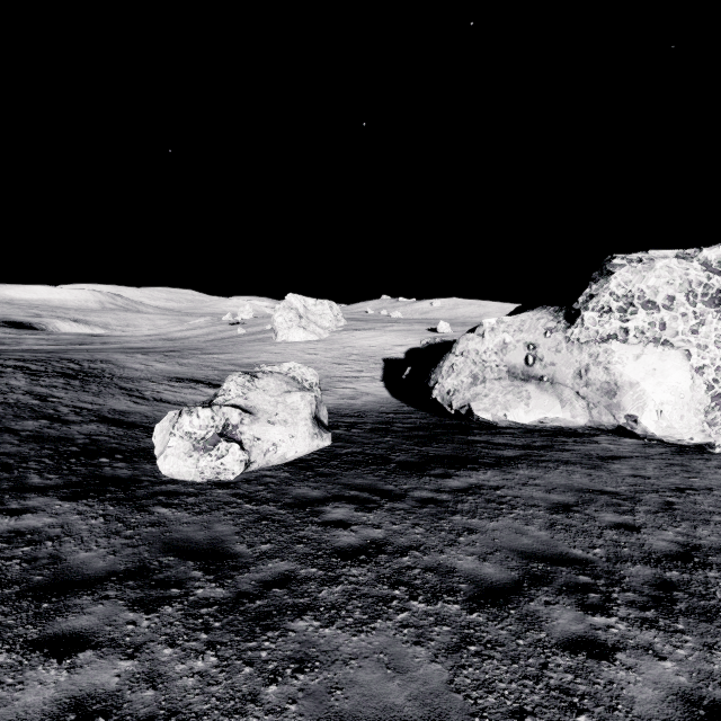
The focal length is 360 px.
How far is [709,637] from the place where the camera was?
177 inches

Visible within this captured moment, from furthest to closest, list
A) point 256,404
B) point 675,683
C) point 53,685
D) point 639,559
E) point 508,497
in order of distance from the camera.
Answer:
point 256,404 > point 508,497 > point 639,559 > point 675,683 > point 53,685

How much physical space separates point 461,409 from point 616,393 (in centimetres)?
601

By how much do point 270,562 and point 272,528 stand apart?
109cm

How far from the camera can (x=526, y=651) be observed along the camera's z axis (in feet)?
13.5

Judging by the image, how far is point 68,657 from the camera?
144 inches

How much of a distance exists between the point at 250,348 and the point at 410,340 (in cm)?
2196

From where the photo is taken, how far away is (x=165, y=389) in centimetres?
2377

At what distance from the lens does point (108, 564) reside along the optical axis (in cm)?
521

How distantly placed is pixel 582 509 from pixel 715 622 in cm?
338

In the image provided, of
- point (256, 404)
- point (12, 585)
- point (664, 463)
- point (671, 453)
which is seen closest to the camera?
point (12, 585)

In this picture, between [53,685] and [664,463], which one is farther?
[664,463]

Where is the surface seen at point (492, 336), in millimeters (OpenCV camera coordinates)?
(6265, -1146, 17062)

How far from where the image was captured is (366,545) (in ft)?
20.4

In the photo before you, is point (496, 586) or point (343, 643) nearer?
point (343, 643)

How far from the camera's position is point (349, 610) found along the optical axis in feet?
15.1

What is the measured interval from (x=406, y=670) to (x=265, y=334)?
2697 inches

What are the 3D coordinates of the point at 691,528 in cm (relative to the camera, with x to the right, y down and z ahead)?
(675, 344, 736)

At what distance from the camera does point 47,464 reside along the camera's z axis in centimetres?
891

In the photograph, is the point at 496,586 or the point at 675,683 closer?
the point at 675,683

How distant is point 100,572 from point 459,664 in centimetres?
483

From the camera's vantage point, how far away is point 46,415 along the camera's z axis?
13727 mm

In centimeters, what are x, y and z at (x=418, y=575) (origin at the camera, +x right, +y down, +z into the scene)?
(88, 325, 546)
